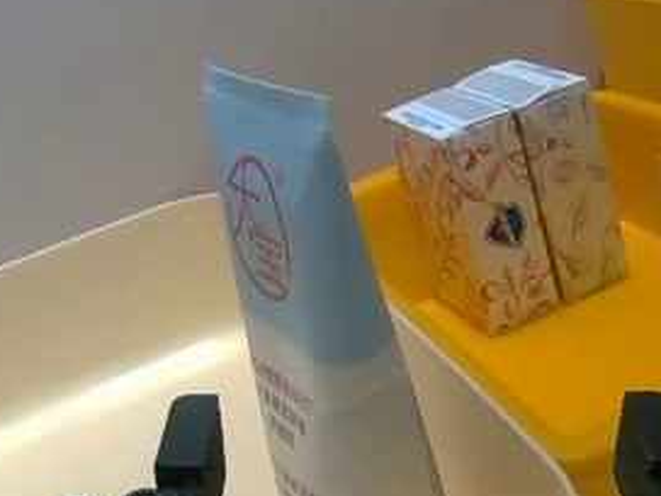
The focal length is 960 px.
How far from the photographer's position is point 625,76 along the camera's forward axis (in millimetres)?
485

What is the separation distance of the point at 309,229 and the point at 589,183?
0.23 meters

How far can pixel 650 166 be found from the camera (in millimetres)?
452

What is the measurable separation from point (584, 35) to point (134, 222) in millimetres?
270

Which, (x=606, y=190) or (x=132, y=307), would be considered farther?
(x=132, y=307)

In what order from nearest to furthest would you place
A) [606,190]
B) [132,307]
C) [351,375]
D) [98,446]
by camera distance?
[351,375] → [606,190] → [98,446] → [132,307]

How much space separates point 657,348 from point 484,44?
206 mm

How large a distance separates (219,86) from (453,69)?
0.29 metres

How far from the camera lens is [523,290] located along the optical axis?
0.42 m

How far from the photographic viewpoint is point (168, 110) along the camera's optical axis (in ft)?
1.55

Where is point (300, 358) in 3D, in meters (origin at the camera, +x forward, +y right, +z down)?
(0.238, -0.007, 0.027)

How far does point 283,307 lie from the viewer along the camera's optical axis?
9.44 inches

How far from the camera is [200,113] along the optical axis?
1.566 feet

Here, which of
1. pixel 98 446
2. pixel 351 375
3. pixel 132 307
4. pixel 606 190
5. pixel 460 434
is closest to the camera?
pixel 351 375

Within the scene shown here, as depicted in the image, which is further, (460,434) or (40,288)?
(40,288)

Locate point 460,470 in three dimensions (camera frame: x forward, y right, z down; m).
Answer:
(0.295, 0.040, 0.069)

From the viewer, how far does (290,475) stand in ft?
0.87

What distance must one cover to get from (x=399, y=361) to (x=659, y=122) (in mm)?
250

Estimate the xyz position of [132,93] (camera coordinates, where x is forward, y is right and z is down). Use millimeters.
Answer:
(464, -94, -74)

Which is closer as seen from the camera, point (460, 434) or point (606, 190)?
point (460, 434)

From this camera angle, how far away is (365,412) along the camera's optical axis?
0.23m

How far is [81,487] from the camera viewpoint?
0.42 metres

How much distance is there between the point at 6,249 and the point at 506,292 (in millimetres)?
238
